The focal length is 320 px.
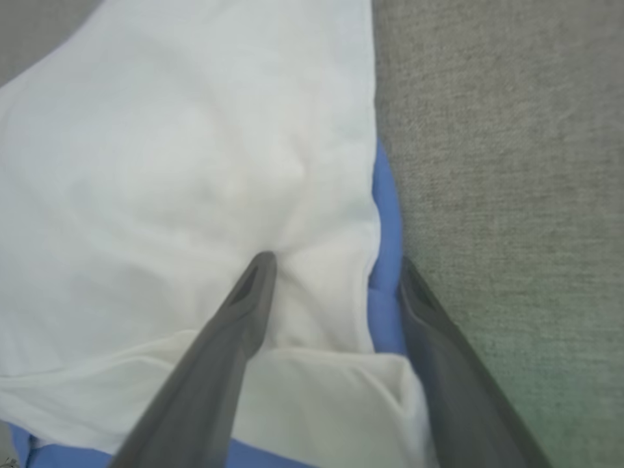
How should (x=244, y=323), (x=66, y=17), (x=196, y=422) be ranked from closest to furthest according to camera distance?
1. (x=196, y=422)
2. (x=244, y=323)
3. (x=66, y=17)

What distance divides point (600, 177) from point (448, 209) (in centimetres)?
3.6

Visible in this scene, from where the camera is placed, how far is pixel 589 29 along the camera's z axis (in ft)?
0.248

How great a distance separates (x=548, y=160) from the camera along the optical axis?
0.260 ft

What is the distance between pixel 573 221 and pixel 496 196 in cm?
1.9

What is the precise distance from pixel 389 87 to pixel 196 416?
99 mm

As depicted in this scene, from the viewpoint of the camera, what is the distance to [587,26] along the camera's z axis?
0.248 ft

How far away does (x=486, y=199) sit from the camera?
0.086 metres

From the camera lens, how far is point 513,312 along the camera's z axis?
8.4 centimetres

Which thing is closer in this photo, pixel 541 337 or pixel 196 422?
pixel 196 422

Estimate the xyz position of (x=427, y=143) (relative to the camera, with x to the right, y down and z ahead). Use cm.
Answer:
(3.4, -2.6, 9.2)

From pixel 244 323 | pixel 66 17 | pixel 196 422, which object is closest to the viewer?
pixel 196 422

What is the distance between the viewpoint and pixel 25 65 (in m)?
0.192

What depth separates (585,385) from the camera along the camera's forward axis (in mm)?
78

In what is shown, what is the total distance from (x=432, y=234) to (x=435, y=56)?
0.170ft

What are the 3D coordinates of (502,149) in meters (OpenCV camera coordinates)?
(0.051, -0.022, 0.084)

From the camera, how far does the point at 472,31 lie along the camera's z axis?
8.7 cm

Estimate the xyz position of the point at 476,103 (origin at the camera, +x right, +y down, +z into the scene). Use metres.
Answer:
(0.046, -0.036, 0.087)

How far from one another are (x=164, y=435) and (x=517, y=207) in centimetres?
9.4

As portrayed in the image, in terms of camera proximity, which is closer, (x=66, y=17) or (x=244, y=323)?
(x=244, y=323)

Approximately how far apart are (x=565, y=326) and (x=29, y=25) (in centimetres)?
30.8

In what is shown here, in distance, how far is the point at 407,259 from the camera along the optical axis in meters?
0.095
